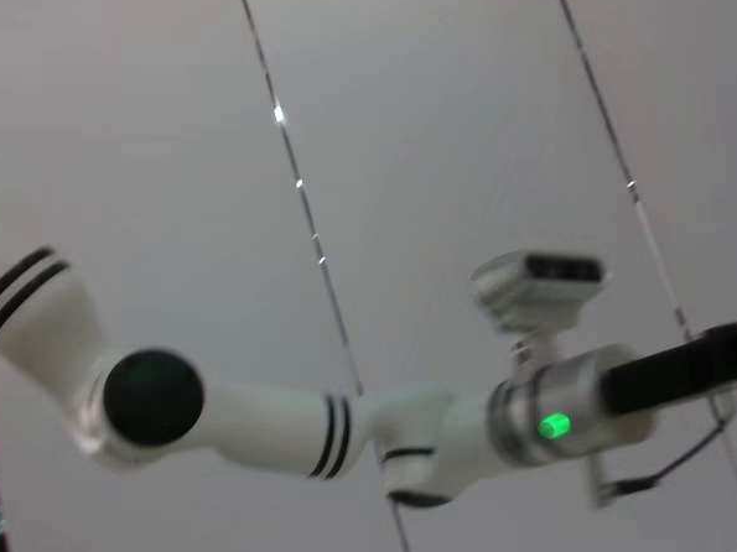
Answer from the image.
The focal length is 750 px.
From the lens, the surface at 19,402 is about 855mm away.
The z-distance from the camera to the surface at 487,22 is 955mm.
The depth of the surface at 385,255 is 913mm.
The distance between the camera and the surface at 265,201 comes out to 914mm.
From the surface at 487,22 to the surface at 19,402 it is 722mm.
